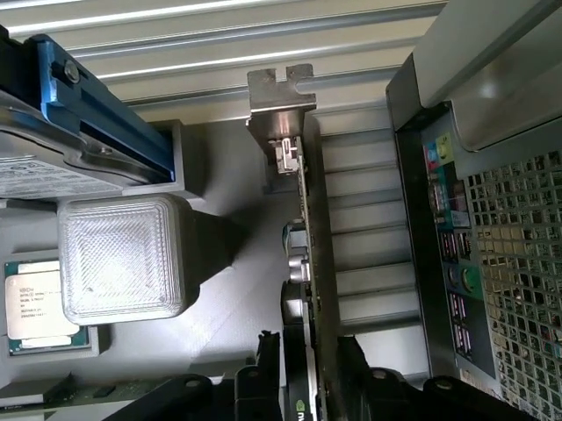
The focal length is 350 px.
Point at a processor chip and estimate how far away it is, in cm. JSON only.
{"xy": [36, 316], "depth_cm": 19.9}
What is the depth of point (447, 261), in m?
0.193
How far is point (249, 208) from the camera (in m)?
0.218
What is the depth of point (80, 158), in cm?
12.3
